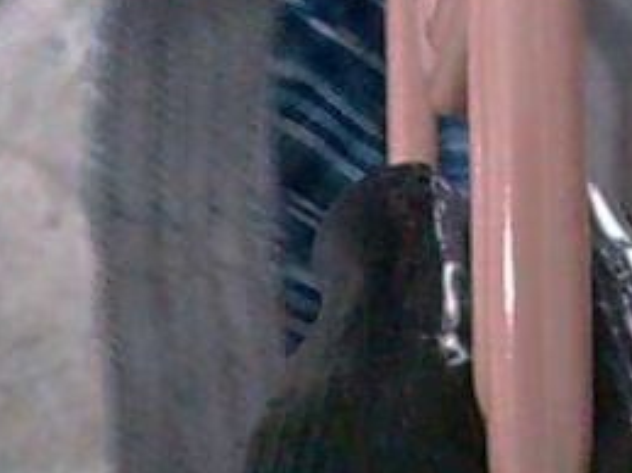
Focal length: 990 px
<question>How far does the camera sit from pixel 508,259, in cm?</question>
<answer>Approximately 6.1 centimeters.</answer>
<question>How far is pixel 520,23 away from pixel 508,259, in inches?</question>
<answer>About 0.6 inches.</answer>
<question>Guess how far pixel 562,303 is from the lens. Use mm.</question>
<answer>I'd say 61 millimeters.</answer>
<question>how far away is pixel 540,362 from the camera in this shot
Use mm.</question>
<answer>Pixel 540,362 sits about 60 millimeters away.</answer>
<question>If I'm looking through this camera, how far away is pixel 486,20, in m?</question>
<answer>It's 0.064 meters away.</answer>
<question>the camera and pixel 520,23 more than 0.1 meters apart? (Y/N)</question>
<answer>N</answer>
